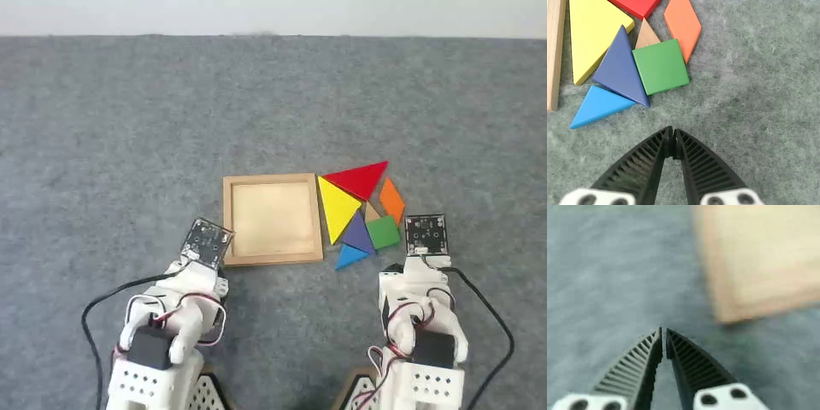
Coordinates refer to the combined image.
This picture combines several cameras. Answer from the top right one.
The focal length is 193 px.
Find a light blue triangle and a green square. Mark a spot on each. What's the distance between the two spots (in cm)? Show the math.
Light blue triangle: at (598, 105), depth: about 13.8 cm
Green square: at (660, 66), depth: about 14.7 cm
Offset across the image: about 5.2 cm
Depth offset = 14.7 - 13.8 = 0.9 cm
Total distance = sqrt(offset across the image^2 + depth offset^2) = sqrt(5.2^2 + 0.9^2) = 5.3 cm
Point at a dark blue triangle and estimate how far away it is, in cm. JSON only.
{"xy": [621, 68], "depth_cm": 14.6}
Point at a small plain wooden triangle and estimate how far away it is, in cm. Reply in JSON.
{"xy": [647, 38], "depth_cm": 15.5}
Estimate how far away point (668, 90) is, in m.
0.152
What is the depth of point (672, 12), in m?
0.160
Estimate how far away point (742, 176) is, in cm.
14.1
